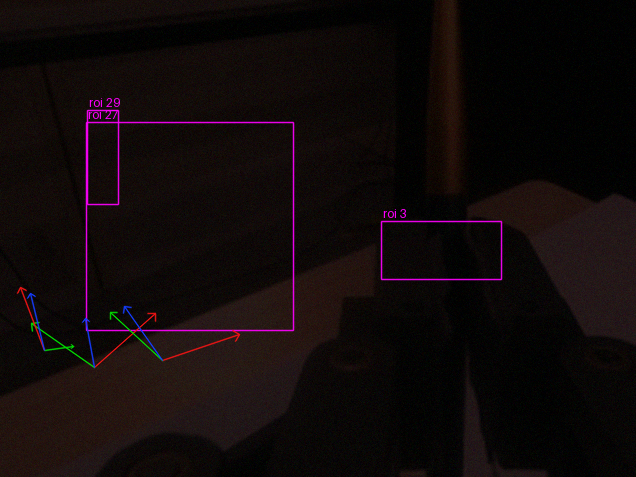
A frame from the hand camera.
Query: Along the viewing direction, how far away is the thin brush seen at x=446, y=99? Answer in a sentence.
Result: Its depth is about 0.3 ft.
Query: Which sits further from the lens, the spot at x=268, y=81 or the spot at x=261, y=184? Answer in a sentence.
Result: I'd go with the spot at x=261, y=184.
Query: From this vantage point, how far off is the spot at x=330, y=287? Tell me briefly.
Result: 1.7 ft from the camera.
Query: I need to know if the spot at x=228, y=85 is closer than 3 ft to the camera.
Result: nope
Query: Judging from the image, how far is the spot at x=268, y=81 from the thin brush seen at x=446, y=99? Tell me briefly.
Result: Somewhere around 5.2 ft.
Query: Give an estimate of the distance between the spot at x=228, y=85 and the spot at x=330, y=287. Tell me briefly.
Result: Best guess: 3.8 ft.
